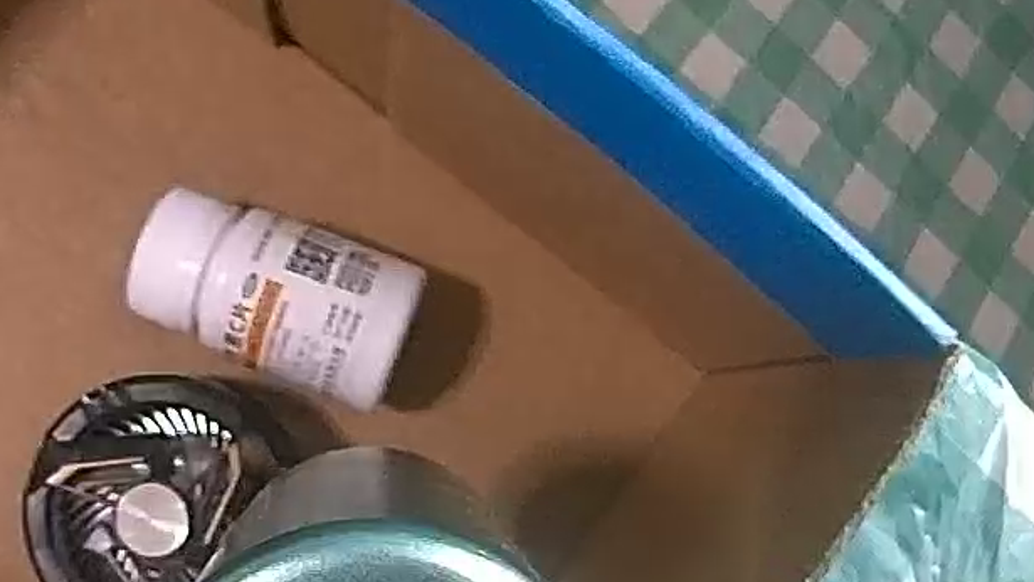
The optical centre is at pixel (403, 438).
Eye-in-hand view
**Question:** Estimate where the white bottle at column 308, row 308 is relative to the camera in 3D, returning x, y, z in centimeters with axes x right, y down, z forward.
**Answer:** [-1.1, -1.8, 20.2]

**Question:** Give the position of the fan in the camera frame (x right, y down, z forward), in centimeters.
**Answer:** [-4.3, 1.4, 20.6]

